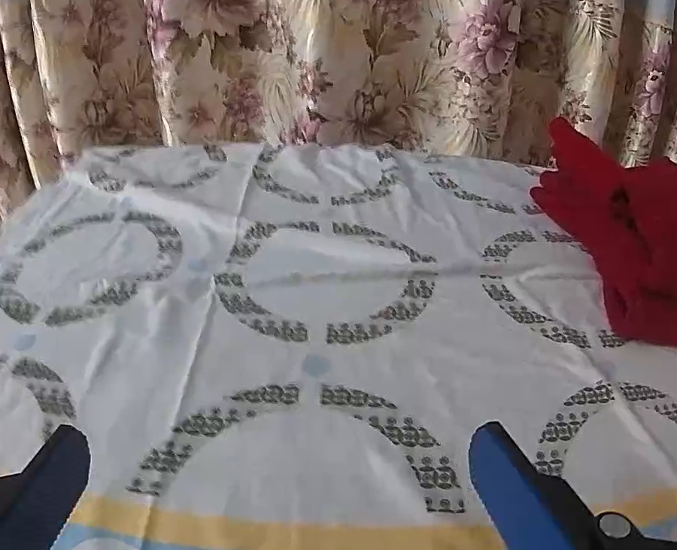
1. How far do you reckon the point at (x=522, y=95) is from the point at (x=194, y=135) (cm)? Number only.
55.3
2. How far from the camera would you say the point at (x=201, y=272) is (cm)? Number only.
34.2
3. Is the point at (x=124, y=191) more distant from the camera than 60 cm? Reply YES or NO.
NO
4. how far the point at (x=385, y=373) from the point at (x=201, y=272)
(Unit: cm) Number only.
16.1
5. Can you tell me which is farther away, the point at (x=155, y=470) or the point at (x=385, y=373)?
point at (x=385, y=373)
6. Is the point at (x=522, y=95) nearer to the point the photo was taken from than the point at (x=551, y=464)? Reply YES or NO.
NO
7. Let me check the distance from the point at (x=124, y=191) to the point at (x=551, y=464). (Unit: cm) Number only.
44.9
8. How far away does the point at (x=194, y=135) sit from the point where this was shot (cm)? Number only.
70.3
